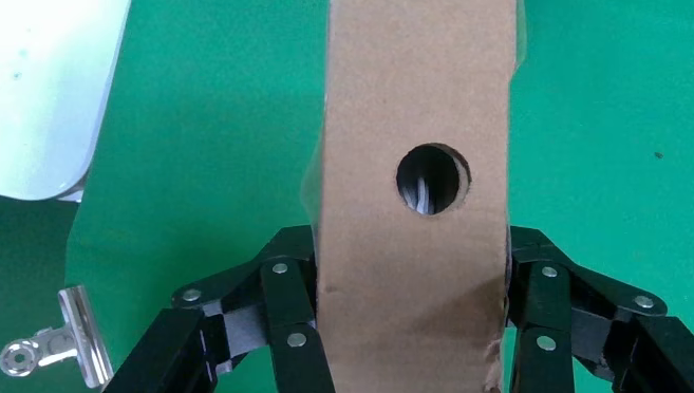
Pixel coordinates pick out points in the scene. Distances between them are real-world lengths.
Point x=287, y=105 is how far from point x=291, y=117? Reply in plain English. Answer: Between point x=291, y=117 and point x=287, y=105, the distance is 0.011 m.
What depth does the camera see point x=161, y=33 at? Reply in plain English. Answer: Point x=161, y=33 has a depth from the camera of 0.388 m.
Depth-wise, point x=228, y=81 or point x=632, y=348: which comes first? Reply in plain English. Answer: Out of point x=228, y=81 and point x=632, y=348, closest to the camera is point x=632, y=348.
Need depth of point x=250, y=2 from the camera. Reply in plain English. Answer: The camera depth at point x=250, y=2 is 0.386 m.
